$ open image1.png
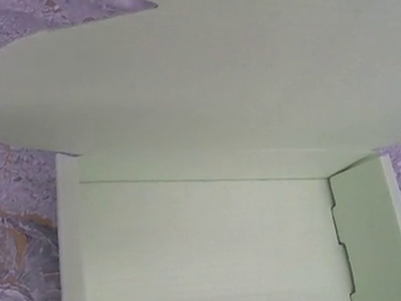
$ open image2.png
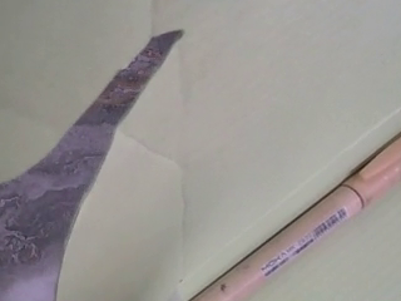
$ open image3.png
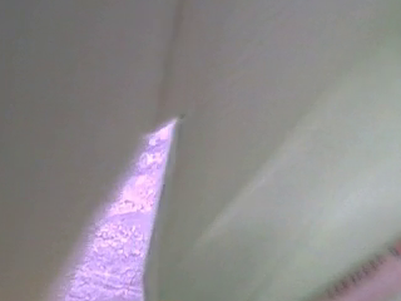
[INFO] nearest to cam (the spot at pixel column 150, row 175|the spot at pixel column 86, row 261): The spot at pixel column 86, row 261.
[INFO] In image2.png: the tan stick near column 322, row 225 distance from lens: 19.5 cm.
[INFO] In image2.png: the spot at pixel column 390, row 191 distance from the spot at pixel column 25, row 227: 15.1 cm.
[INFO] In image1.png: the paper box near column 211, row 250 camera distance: 24.4 cm.
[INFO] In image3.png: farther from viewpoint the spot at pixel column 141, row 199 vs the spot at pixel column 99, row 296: The spot at pixel column 141, row 199.
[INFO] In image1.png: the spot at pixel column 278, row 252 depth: 25.7 cm.
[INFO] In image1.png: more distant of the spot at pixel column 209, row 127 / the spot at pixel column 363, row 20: The spot at pixel column 209, row 127.
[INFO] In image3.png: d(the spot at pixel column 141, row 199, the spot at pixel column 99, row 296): 5.4 cm.
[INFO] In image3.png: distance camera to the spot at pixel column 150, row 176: 24.3 cm.
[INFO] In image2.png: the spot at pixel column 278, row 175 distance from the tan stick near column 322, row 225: 5.4 cm.
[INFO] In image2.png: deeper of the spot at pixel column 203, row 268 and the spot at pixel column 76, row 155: The spot at pixel column 76, row 155.
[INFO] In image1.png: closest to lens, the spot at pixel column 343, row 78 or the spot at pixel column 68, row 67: The spot at pixel column 68, row 67.
